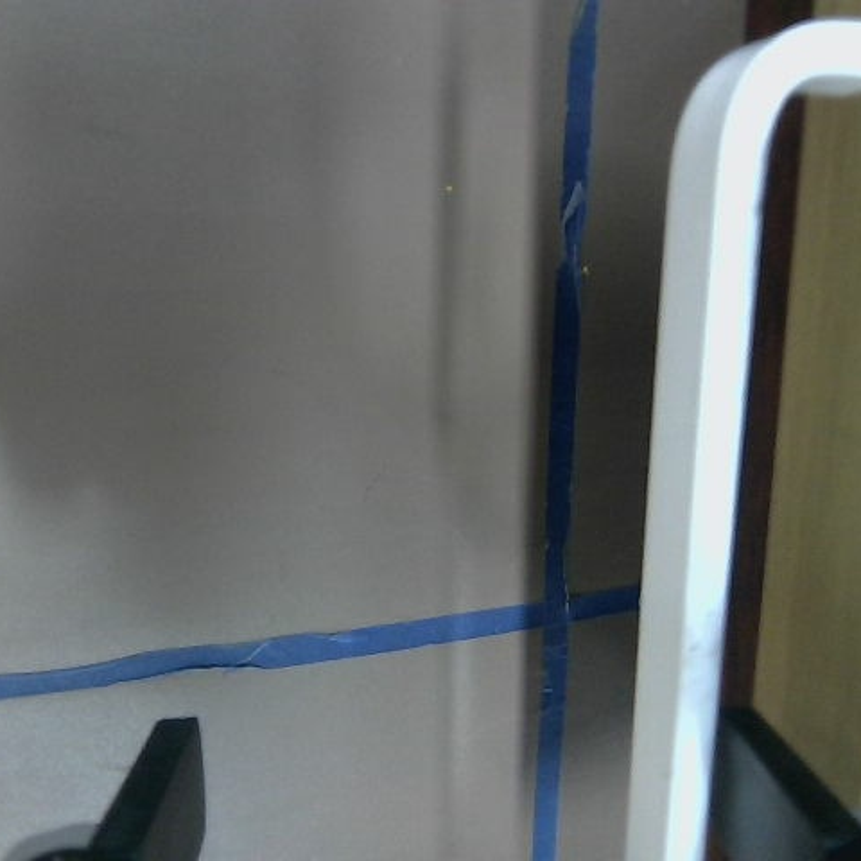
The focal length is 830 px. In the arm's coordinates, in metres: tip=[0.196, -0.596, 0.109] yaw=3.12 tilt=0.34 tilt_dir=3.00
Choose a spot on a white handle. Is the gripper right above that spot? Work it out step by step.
White handle: at (833, 58)
Spot straight below the gripper: (307, 562)
Offset right in the image ≈ 0.047 m
Offset up in the image ≈ 0.117 m
Image right, in the arm's axes = (cos(yaw), sin(yaw)) = (cos(3.12), sin(3.12)) = (-1.000, 0.022)
Image up, in the arm's axes = (-sin(yaw), cos(yaw)) = (-0.022, -1.000)
Move = offset right × image right + offset up × image up = 0.047 × (-1.000, 0.022) + 0.117 × (-0.022, -1.000) = (-0.050, -0.116) m
Target = tip + move = (0.196, -0.596) + (-0.050, -0.116) = (0.146, -0.712) m
Length of the move = √((-0.050)² + (-0.116)²) = 0.126 m
Lined up (within 0.02 m)? 0.126 ≥ 0.02, so no
